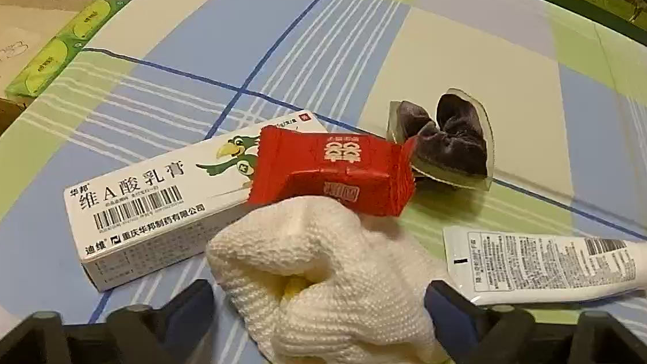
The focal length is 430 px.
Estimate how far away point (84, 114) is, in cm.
22.0
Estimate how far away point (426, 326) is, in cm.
13.1
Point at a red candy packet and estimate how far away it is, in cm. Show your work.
Location: (331, 174)
Endpoints: (255, 165), (413, 178)
Span in the image = sqrt((413 - 255)**2 + (178 - 165)**2) = 159 px
Physical span ~ 6.0 cm
Distance = focal length * physical span / span in the image = 430 * 6.0 / 159 = 16.2 cm
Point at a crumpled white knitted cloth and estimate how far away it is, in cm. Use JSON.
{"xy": [331, 295], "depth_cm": 12.9}
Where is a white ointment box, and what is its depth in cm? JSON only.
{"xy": [147, 209], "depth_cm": 16.0}
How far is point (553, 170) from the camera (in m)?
0.249
